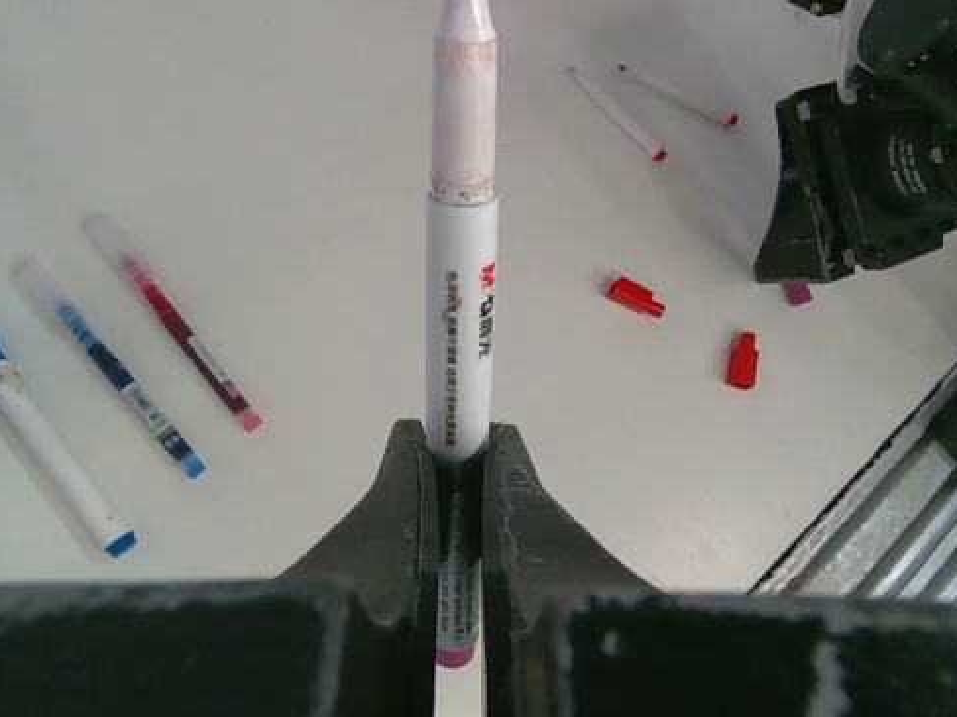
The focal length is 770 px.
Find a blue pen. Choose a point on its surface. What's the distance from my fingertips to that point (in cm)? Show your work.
Where the fingertips would meet: pixel (458, 440), depth ~ 14.9 cm
Blue pen: pixel (28, 274), depth ~ 39.8 cm
Forward = object depth - fingertip depth = 39.8 - 14.9 = 24.9 cm
Right of the fingertips ~ -22.9 cm
Down from the fingertips ~ -5.6 cm
Distance = sqrt(forward**2 + right**2 + down**2) = sqrt(24.9**2 + (-22.9)**2 + (-5.6)**2) = 34.3 cm
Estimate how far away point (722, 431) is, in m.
0.452
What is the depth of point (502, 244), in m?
0.456
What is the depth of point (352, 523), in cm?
9.5
